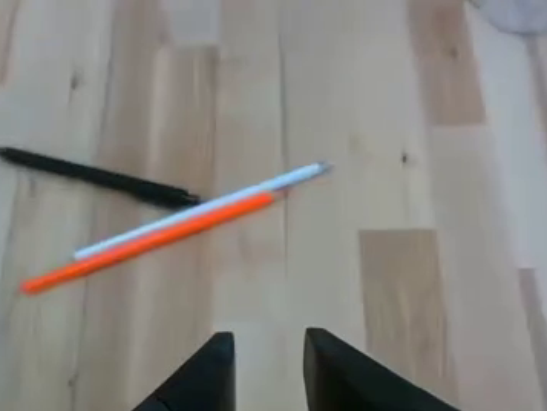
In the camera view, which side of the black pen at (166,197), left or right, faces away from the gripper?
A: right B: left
B: left
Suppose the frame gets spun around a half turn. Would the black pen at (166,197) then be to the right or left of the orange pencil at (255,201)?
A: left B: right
B: right
